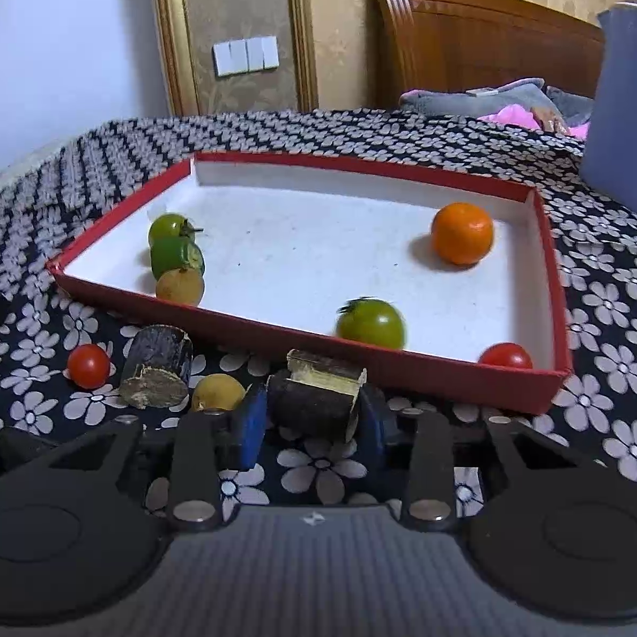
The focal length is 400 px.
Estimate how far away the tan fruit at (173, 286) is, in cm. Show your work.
Physical size ≈ 2.9 cm
Edge pixels: (155, 286), (204, 286)
Apparent size = 204 - 155 = 49 px
Distance from the camera = focal length * physical size / apparent size = 400 * 2.9 / 49 = 23.7 cm
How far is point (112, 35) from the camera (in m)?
0.79
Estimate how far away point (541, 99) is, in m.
1.11
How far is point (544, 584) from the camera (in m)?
0.04
